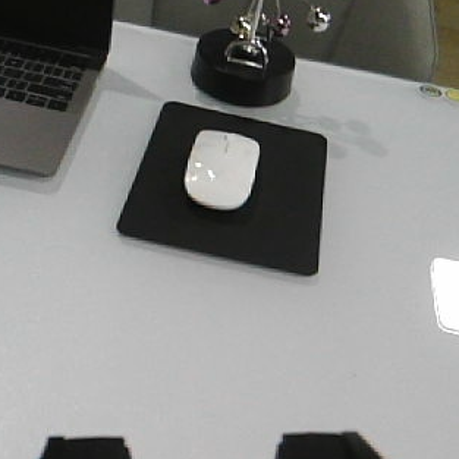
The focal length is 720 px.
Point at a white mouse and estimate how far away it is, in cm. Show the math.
Location: (223, 157)
Endpoints: (187, 163), (254, 177)
Size in the image = sqrt((254 - 187)^2 + (177 - 163)^2) = 68 px
True size: about 5.8 cm
Depth = focal length * true size / size in the image = 720 * 5.8 / 68 = 61.4 cm
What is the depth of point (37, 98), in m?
0.661
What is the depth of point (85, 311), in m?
0.507
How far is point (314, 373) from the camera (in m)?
0.500
